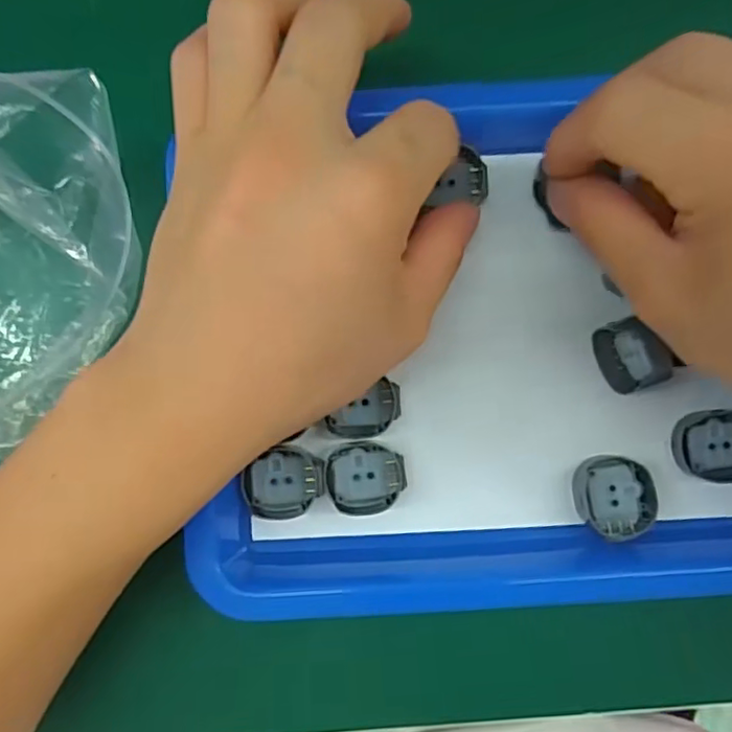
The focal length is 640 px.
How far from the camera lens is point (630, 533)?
224 millimetres

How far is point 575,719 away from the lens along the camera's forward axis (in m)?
0.333

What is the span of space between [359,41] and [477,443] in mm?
141

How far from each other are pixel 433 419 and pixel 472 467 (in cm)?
2.3

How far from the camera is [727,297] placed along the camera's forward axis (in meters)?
0.168

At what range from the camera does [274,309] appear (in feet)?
0.527

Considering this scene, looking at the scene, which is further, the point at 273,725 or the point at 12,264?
the point at 273,725

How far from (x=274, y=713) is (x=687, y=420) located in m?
0.218

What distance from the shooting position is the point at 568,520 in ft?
0.766

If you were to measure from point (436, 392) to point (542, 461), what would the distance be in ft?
0.154

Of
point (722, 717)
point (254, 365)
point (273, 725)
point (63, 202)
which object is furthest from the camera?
point (722, 717)

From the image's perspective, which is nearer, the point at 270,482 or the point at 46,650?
the point at 46,650

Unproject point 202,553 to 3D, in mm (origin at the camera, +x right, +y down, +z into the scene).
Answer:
(-54, 62, 211)

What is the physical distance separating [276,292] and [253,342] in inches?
0.56

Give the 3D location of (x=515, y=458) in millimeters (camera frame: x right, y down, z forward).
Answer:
(56, 34, 237)

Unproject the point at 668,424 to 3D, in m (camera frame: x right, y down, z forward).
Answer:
(0.110, 0.021, 0.230)

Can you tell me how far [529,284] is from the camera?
23.3 centimetres

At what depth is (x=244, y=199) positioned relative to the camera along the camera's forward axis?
15.6cm

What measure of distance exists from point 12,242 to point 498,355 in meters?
0.188

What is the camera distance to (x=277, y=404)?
169 mm

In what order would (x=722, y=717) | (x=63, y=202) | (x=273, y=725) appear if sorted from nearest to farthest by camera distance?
1. (x=63, y=202)
2. (x=273, y=725)
3. (x=722, y=717)

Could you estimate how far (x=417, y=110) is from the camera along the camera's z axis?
17.8cm

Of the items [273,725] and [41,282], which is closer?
[41,282]
